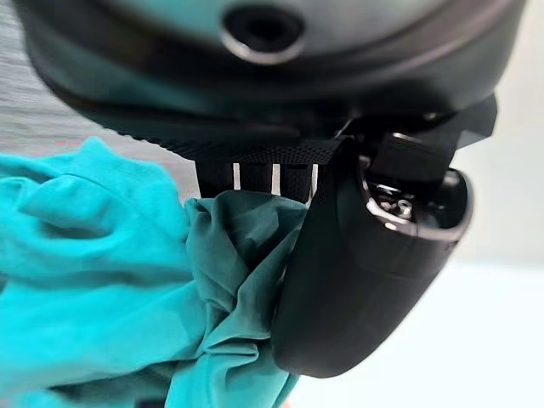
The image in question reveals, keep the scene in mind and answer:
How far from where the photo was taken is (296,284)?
7.7 cm

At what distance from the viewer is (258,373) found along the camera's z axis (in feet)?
0.32

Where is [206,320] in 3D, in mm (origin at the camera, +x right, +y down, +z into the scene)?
(-27, 37, 90)

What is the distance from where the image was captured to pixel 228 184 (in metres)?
0.11

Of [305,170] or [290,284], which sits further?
[305,170]

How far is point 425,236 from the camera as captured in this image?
5.4 cm

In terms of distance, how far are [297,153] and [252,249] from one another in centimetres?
3.7

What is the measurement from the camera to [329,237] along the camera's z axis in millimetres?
63

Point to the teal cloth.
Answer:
(103, 281)

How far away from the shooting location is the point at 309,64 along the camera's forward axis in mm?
46

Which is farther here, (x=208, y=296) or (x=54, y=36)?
(x=208, y=296)

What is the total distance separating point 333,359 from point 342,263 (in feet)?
0.13

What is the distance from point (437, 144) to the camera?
60 millimetres

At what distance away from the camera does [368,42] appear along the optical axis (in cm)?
4.3

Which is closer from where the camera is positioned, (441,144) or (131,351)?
(441,144)

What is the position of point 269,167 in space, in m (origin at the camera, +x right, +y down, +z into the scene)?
(-0.006, -0.020, 0.110)

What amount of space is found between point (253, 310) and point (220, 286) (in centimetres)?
1.4

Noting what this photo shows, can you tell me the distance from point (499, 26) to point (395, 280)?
5.1 cm
